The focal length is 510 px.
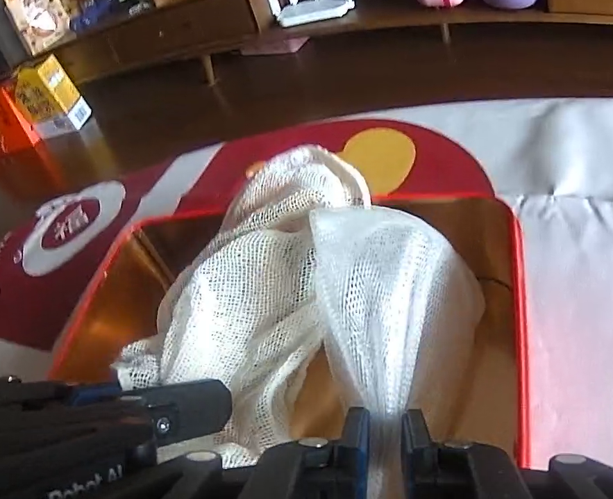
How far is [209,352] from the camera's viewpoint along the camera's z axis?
0.170 meters

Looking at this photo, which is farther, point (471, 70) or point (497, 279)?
point (471, 70)

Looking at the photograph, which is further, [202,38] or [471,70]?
[202,38]

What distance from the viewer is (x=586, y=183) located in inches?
10.26

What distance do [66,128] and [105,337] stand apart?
1.984 metres

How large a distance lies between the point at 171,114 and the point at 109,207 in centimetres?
139.7

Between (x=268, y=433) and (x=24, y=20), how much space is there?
218.3 cm

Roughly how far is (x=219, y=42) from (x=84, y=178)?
0.615m

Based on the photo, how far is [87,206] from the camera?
0.408 metres

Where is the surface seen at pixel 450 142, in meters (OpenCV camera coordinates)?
(0.092, -0.071, 0.323)

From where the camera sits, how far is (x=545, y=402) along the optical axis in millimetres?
185

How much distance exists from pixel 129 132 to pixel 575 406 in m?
1.764

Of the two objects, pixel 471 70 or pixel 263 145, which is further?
pixel 471 70

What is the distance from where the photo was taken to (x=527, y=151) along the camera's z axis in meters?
0.295

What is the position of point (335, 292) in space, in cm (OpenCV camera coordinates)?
(0.9, 1.3, 15.3)

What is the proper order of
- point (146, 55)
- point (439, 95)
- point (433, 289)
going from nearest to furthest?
point (433, 289)
point (439, 95)
point (146, 55)

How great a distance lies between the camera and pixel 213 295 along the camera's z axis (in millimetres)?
176

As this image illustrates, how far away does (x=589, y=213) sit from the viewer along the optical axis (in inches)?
9.62

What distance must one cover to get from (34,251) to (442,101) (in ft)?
3.637

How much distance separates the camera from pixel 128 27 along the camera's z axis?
161.7 cm

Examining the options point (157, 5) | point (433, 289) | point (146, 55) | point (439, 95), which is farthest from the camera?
point (146, 55)

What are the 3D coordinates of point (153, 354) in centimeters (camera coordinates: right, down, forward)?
(-5.3, 3.4, 16.8)

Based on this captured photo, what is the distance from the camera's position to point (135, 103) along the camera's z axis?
1871 mm
